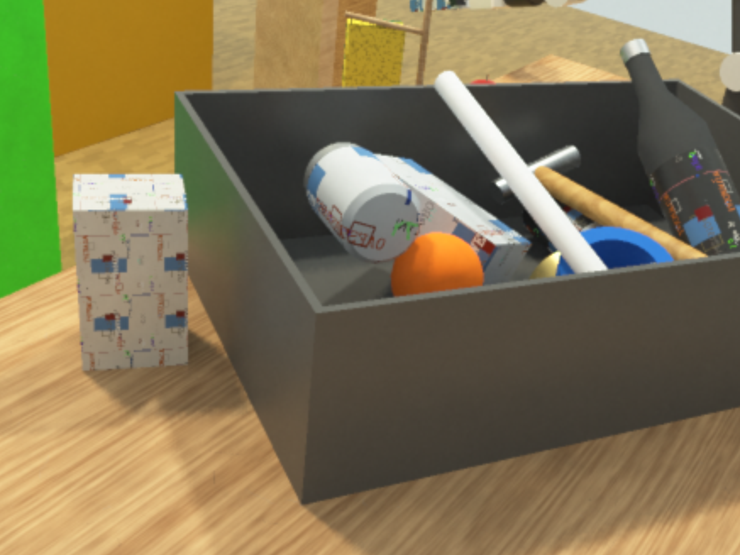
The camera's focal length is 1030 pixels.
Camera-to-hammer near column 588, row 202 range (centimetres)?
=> 106.1 cm.
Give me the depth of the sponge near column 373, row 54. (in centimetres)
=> 129.7 cm.
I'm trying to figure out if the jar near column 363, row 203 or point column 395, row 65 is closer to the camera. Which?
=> The jar near column 363, row 203.
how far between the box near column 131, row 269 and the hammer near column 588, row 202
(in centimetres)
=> 46.7 cm.
